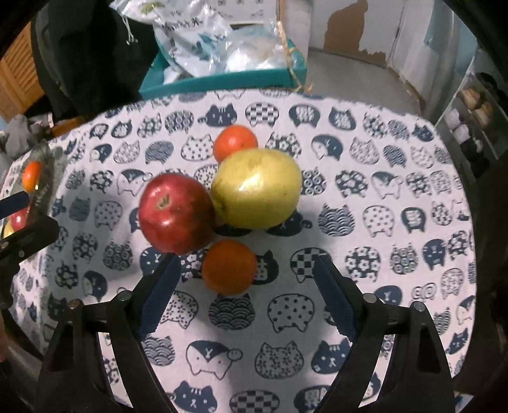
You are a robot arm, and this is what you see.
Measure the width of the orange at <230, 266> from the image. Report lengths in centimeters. 4.0 centimeters.
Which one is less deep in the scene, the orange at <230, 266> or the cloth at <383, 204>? The orange.
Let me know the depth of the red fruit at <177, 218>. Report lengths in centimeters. 13.3 centimeters.
